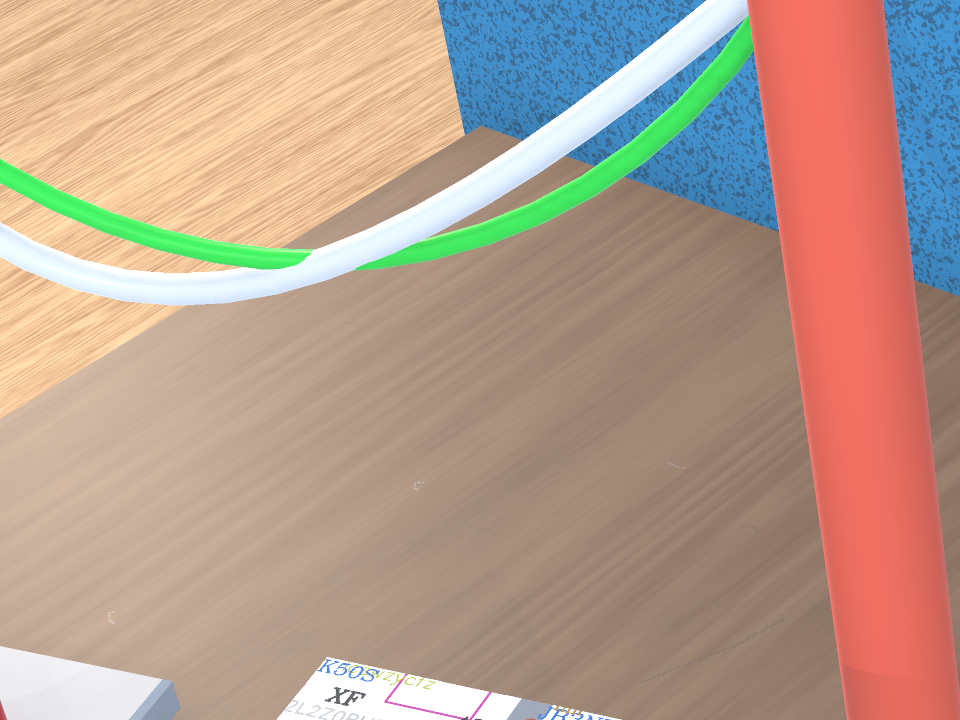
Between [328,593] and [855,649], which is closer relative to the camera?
[855,649]

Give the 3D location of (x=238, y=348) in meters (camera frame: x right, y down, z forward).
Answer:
(-0.091, -0.004, 1.061)

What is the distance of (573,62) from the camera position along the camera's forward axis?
110.5cm

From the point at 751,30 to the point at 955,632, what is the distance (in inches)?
12.63

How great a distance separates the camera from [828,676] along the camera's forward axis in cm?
84.5

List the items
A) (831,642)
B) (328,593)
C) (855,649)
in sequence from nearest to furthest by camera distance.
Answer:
(855,649) → (831,642) → (328,593)

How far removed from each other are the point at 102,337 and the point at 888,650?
7.206ft

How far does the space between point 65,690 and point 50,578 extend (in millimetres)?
85

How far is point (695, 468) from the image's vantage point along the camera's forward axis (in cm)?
94.5

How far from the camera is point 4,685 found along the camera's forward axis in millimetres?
888

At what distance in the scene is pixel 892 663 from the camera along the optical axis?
2.153ft

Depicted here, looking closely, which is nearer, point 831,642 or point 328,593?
point 831,642

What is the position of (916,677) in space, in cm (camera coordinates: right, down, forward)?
(10.2, 7.4, 65.9)

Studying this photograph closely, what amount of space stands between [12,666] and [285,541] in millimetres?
106

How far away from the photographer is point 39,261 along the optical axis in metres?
0.73

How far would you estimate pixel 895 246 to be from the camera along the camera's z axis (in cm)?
60.0

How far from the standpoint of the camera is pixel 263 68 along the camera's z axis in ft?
10.62

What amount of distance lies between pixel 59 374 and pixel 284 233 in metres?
0.30

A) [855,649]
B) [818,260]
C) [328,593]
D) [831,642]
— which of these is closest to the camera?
[818,260]

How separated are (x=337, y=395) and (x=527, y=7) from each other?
7.41 inches

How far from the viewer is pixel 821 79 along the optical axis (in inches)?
22.58

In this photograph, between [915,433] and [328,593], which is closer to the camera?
[915,433]

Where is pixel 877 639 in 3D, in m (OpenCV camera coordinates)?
(0.092, 0.065, 0.653)
